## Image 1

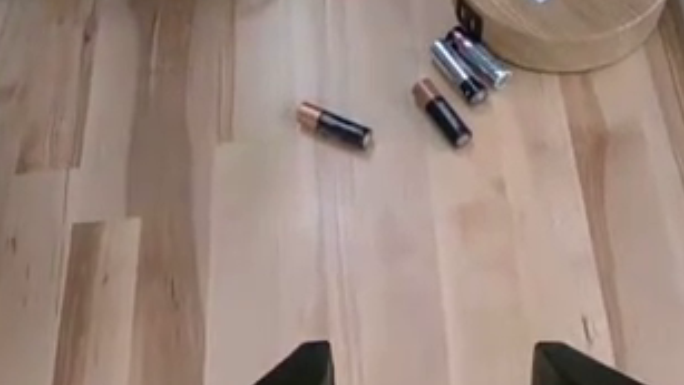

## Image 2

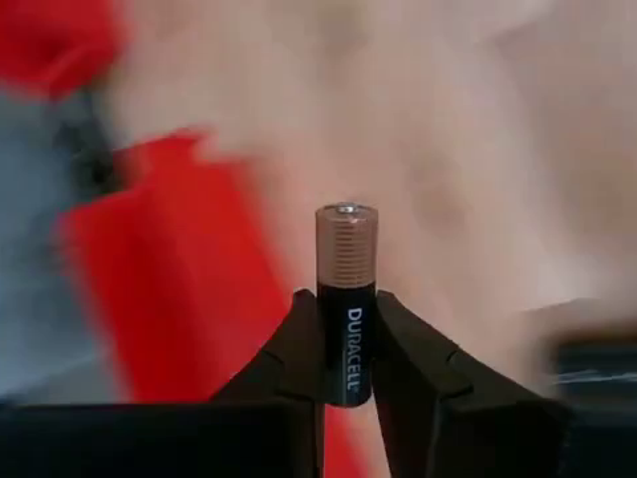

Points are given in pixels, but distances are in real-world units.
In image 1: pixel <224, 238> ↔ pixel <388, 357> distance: 12.4 cm.
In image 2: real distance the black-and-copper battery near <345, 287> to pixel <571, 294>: 18.6 cm.
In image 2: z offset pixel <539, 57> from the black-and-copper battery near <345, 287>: 12.8 cm.
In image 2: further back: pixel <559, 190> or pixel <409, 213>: Pixel <409, 213>.
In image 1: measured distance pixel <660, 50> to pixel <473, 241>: 18.1 cm.
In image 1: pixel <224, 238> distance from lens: 43.8 cm.
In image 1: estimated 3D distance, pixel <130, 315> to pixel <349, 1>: 25.8 cm.
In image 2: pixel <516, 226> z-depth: 23.6 cm.
